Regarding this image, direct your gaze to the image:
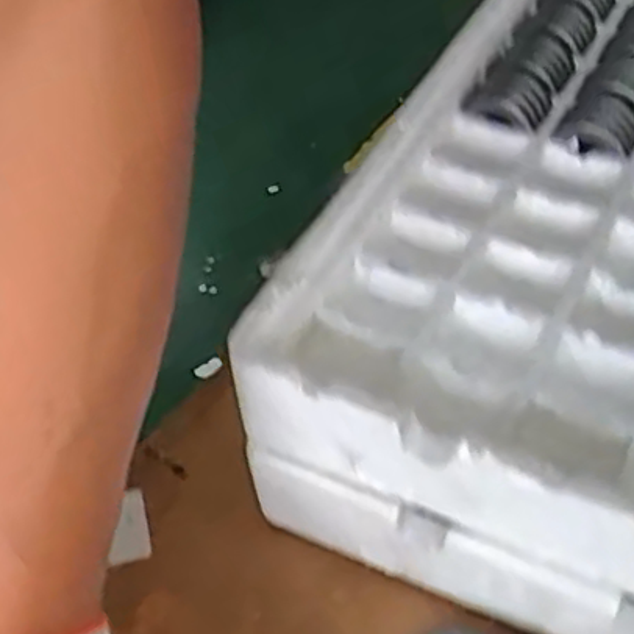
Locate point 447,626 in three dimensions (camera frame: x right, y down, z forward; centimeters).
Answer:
(6.1, 14.6, 40.3)

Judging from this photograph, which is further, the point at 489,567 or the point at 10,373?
the point at 489,567

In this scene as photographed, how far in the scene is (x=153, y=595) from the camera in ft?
1.428

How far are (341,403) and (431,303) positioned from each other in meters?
0.094

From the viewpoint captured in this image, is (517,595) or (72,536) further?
(517,595)

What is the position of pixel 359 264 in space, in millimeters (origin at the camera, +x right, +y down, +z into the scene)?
(21, -24, 436)

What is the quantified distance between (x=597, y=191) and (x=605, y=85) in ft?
0.281

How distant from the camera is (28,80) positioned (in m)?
0.263

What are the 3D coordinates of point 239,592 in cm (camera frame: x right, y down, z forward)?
(-3.8, 13.6, 43.2)

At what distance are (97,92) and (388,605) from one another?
0.886ft

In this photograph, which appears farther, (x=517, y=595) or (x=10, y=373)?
(x=517, y=595)

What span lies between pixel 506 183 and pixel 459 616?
0.218 m

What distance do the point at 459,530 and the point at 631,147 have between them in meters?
0.238

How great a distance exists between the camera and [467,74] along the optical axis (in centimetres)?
52.4

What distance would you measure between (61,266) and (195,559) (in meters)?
0.220

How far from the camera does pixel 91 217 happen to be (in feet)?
0.897

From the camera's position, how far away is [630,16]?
0.594 meters

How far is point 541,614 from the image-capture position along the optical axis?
1.254ft

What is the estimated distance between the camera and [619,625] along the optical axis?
36.1 centimetres

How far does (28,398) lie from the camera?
28.5cm

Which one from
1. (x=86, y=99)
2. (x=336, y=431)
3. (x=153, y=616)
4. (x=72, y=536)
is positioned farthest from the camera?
(x=153, y=616)

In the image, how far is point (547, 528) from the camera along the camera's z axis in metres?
0.340

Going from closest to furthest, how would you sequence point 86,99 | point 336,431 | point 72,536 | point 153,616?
point 86,99, point 72,536, point 336,431, point 153,616
